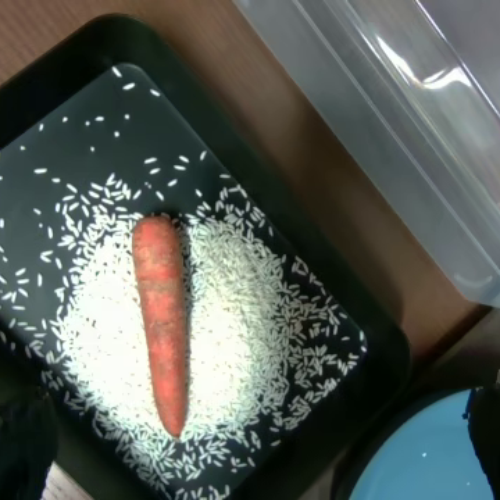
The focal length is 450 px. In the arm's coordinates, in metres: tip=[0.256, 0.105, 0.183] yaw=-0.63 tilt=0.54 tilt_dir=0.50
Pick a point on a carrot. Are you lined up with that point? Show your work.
Carrot: pixel (156, 243)
Spot straight below the gripper: (183, 315)
Offset right in the picture ~ -0.016 m
Offset up in the picture ~ 0.041 m
Picture right, in the arm's axes = (cos(yaw), sin(yaw)) = (cos(-0.63), sin(-0.63)) = (0.808, -0.589)
Picture up, in the arm's axes = (-sin(yaw), cos(yaw)) = (0.589, 0.808)
Move = offset right * picture right + offset up * picture up = -0.016 * (0.808, -0.589) + 0.041 * (0.589, 0.808) = (0.011, 0.043) m
New position = tip + move = (0.256, 0.105) + (0.011, 0.043) = (0.267, 0.148) m
Length of the move = sqrt(0.011**2 + 0.043**2) = 0.044 m
Lined up (within 0.02 m)? 0.044 >= 0.02, so no
